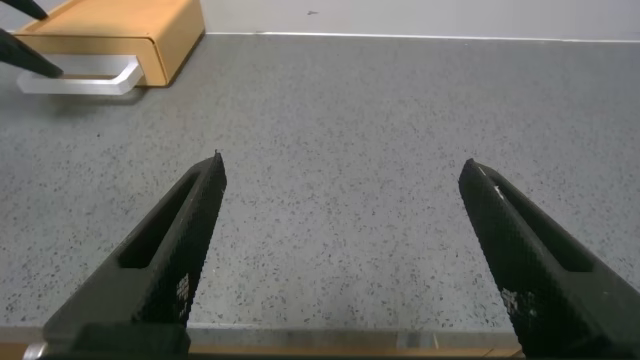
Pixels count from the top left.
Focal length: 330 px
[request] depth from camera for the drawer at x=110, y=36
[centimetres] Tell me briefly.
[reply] Depth: 43.9cm.
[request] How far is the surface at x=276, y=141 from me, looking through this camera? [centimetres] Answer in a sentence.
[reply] It's about 39.3cm away.
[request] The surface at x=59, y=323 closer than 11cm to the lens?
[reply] yes
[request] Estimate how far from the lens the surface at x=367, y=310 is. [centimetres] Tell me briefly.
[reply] About 24.9cm from the camera.
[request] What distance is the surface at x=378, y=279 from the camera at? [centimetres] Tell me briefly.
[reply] Close to 26.8cm.
